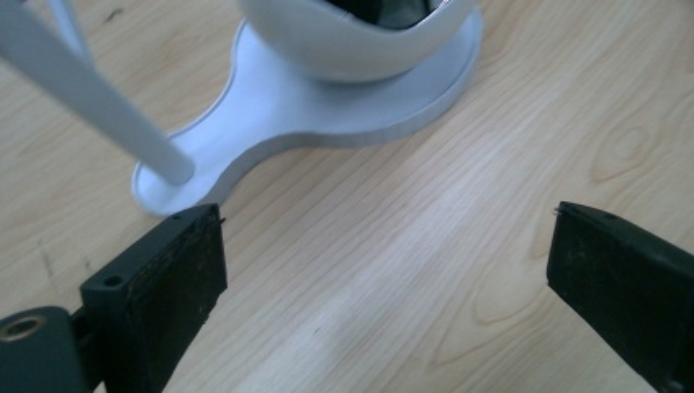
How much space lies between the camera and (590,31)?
23.0cm

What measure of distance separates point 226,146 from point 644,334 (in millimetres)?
205

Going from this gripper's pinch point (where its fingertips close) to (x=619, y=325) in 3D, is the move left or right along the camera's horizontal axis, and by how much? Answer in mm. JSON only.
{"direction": "right", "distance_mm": 48}

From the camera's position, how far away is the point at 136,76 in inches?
10.71

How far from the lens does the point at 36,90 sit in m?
0.28

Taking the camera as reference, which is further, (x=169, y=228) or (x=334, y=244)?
(x=334, y=244)

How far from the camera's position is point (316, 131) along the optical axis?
211 mm

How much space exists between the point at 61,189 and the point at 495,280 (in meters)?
0.28

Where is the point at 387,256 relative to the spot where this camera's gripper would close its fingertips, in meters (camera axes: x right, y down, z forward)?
(0.011, 0.024, 0.073)

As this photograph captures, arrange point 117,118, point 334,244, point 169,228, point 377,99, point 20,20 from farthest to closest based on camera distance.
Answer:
1. point 377,99
2. point 334,244
3. point 117,118
4. point 20,20
5. point 169,228

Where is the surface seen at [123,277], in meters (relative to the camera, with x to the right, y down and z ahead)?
(-0.038, 0.014, 0.061)

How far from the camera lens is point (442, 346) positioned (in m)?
0.17

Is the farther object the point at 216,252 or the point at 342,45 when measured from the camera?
the point at 342,45

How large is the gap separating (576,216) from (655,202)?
0.458 feet

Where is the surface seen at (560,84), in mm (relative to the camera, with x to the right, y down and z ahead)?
(130, -69, 216)

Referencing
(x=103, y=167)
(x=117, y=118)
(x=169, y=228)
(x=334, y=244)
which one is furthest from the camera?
(x=103, y=167)

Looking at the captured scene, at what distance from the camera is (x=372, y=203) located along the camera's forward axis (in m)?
0.20

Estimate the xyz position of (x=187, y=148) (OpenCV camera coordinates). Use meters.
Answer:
(-0.099, -0.030, 0.219)

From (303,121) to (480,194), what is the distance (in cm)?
11.0

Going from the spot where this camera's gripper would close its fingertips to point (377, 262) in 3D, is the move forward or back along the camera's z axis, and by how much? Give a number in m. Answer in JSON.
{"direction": "forward", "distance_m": 0.072}

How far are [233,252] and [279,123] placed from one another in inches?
3.20

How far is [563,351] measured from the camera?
6.17 inches

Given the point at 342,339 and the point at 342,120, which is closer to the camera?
the point at 342,339

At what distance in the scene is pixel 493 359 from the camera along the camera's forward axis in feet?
0.52

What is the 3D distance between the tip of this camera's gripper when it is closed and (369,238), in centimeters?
8.0

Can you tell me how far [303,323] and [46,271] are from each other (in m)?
0.16

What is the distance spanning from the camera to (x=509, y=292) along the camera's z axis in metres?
0.17
